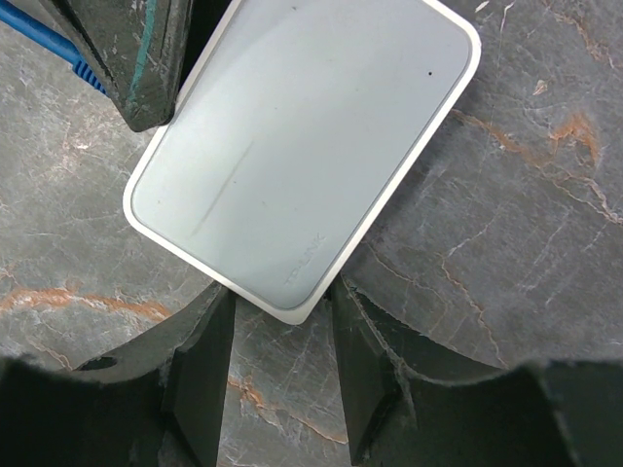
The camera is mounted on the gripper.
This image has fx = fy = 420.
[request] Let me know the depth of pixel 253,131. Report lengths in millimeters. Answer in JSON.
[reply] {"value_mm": 123}
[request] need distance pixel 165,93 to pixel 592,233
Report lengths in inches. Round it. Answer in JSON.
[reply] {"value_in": 6}
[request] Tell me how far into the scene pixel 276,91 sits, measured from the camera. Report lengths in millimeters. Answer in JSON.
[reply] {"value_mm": 122}
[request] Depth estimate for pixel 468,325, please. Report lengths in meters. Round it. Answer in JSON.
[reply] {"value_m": 0.16}
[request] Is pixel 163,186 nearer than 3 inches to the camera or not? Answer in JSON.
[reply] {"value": false}
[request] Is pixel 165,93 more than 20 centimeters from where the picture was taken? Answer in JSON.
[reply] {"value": false}
